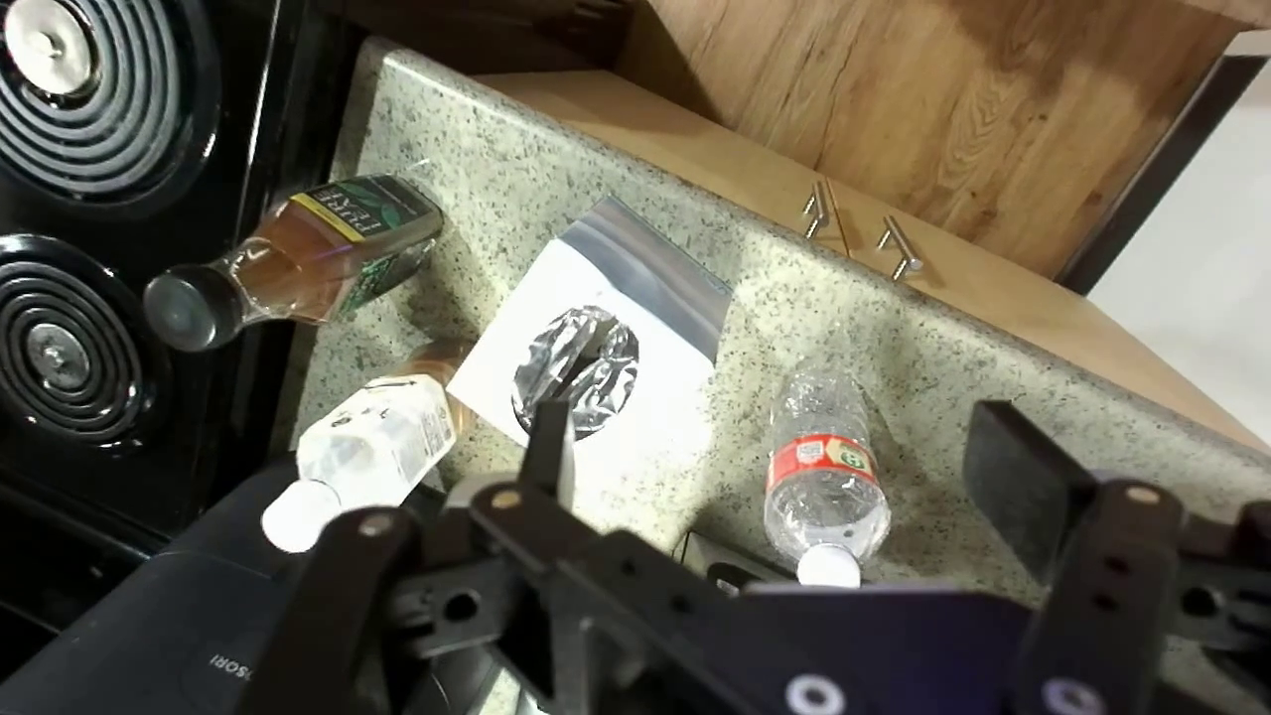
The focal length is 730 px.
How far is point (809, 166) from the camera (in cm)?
130.1
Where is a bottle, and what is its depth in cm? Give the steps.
Position in the image: (342, 244)
Endpoints: (266, 218), (326, 321)
Size in the image = sqrt((326 - 266)**2 + (321 - 218)**2) = 119 px
Actual size ~ 6.6 cm
Depth = focal length * actual size / size in the image = 730 * 6.6 / 119 = 40.5 cm
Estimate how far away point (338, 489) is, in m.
0.41
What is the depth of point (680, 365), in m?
0.40
